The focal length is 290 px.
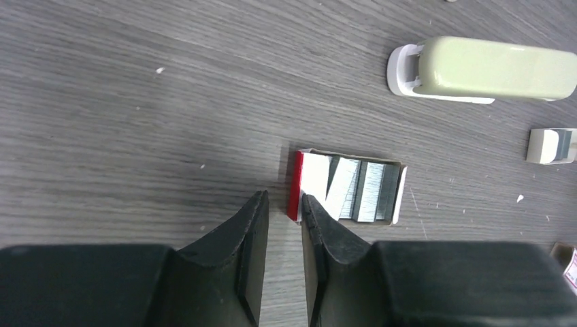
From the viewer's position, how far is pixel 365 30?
0.168 metres

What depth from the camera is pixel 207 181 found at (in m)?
0.140

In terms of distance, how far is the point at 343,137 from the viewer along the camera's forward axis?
171 millimetres

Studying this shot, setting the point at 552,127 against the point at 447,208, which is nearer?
the point at 447,208

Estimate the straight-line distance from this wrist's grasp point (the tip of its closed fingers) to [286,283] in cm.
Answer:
5.3

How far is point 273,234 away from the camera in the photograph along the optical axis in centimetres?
16.1

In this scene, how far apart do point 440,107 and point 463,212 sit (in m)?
0.090

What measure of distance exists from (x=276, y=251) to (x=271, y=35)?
0.113 metres

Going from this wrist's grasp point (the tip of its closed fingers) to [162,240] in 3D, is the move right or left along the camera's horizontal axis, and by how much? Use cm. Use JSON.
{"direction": "left", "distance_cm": 5.5}

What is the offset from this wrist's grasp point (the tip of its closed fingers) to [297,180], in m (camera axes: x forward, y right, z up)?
(0.004, 0.007, 0.010)

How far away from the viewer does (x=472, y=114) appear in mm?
222

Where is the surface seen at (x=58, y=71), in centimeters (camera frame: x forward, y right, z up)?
(11.0, -8.7, 3.5)

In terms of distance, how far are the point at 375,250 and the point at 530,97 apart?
185 mm

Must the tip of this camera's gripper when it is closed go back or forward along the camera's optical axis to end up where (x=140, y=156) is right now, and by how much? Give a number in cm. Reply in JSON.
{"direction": "back", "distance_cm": 2.3}

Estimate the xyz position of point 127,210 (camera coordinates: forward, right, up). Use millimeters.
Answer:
(127, -70, -19)

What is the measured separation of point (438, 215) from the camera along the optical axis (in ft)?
0.725

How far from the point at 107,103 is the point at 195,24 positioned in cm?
5.0

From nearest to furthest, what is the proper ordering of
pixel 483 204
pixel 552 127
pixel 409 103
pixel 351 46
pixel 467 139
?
1. pixel 351 46
2. pixel 409 103
3. pixel 467 139
4. pixel 483 204
5. pixel 552 127

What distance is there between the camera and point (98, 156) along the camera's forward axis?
0.391ft

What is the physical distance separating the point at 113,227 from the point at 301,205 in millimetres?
87

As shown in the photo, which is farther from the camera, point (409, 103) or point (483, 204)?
point (483, 204)

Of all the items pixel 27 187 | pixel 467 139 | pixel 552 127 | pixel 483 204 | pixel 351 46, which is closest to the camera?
pixel 27 187

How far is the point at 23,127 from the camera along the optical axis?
107 millimetres

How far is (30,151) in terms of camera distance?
4.30 inches

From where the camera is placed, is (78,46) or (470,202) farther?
(470,202)

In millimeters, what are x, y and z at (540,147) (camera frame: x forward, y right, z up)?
(251, 218, 16)
